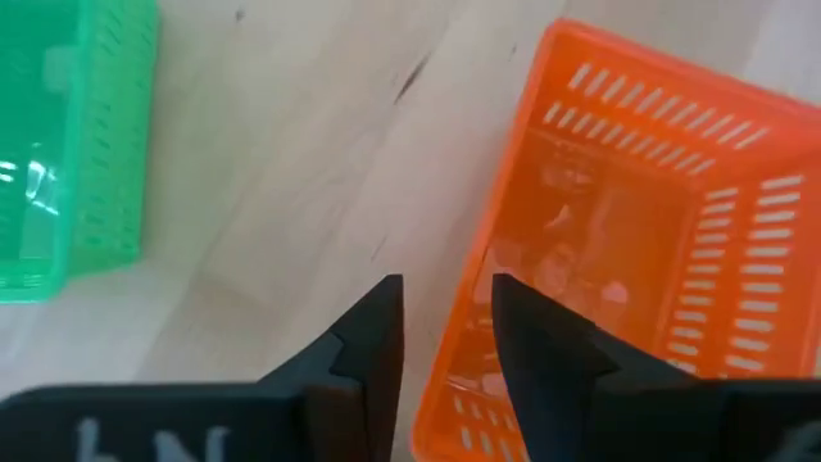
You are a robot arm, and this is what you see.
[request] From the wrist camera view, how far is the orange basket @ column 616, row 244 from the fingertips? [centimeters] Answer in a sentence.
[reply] The gap from the gripper tips to the orange basket @ column 616, row 244 is around 11.8 cm.
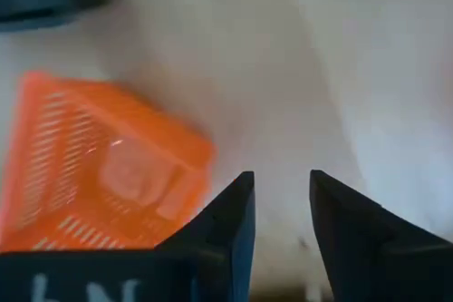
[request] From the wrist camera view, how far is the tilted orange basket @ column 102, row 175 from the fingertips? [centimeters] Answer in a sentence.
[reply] The gap from the gripper tips to the tilted orange basket @ column 102, row 175 is around 18.3 cm.
